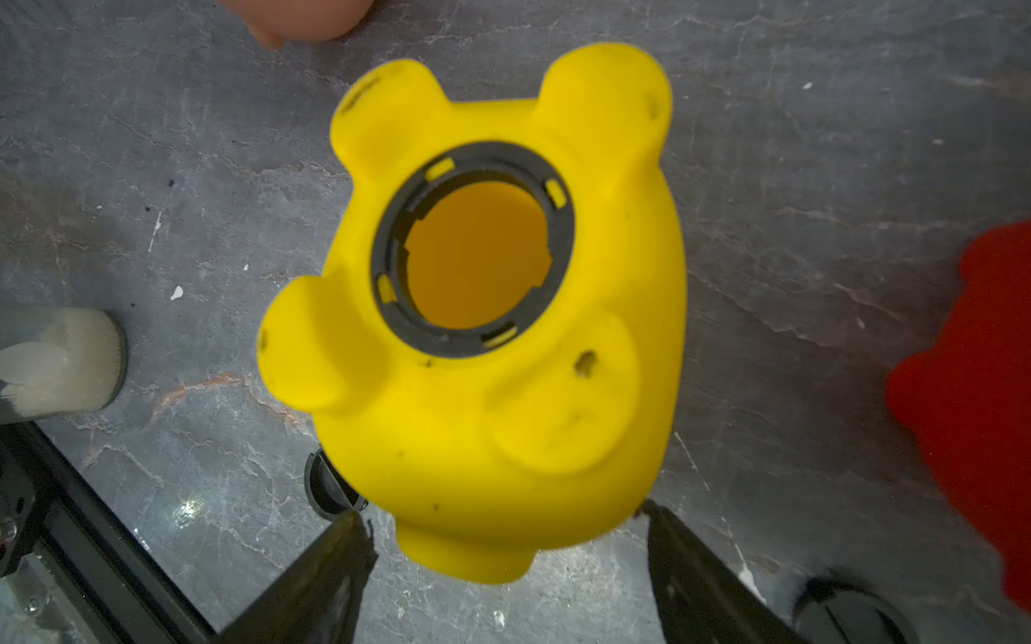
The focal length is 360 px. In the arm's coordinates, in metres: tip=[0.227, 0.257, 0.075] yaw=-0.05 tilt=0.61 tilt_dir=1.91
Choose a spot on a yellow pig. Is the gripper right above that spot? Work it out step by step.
Yellow pig: at (501, 436)
Where the gripper would land: (545, 458)
Error right in the image ≈ 0.010 m (measured parallel to the ground, though from here the point appears left of the landing spot)
Error up in the image ≈ 0.030 m
Image right, in the arm's axes = (cos(yaw), sin(yaw)) = (cos(-0.05), sin(-0.05)) = (0.999, -0.050)
Image up, in the arm's axes = (-sin(yaw), cos(yaw)) = (0.050, 0.999)
Move = error right × image right + error up × image up = 0.010 × (0.999, -0.050) + 0.030 × (0.050, 0.999) = (0.011, 0.029) m
Target = tip + move = (0.227, 0.257) + (0.011, 0.029) = (0.238, 0.286) m
Distance to move = √(0.011² + 0.029²) = 0.031 m
Lined up (within 0.02 m)? 0.031 ≥ 0.02, so no
